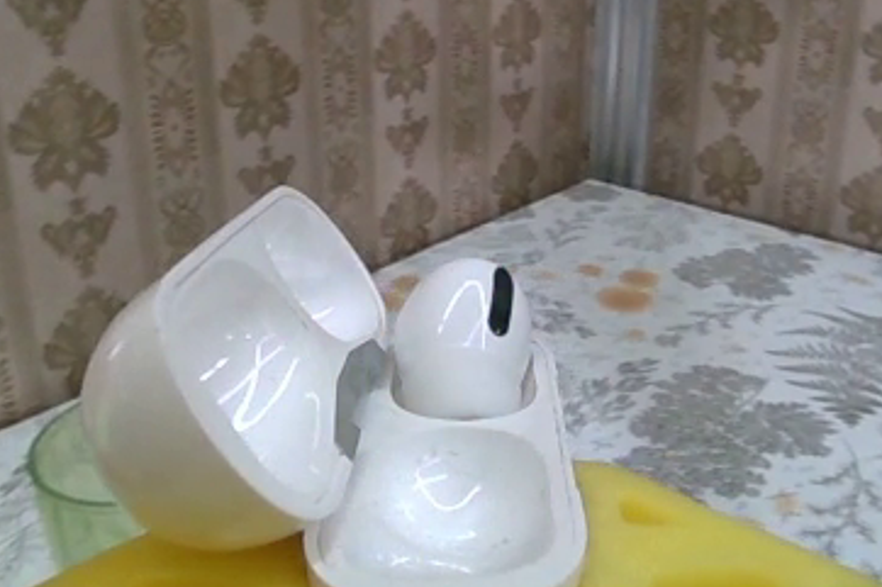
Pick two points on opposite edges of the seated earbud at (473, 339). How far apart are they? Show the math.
True size ≈ 1.4 cm
Edge pixels: (393, 339), (529, 339)
Apparent size = 529 − 393 = 136 px
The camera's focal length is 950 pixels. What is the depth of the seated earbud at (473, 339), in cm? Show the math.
Distance = focal length × true size ÷ apparent size = 950 × 1.4 ÷ 136 = 9.8 cm
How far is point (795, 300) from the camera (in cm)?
69.5
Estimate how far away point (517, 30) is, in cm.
84.4
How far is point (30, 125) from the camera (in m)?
0.536
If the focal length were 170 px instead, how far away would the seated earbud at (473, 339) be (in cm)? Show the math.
Distance = focal length × true size ÷ apparent size = 170 × 1.4 ÷ 136 = 1.7 cm
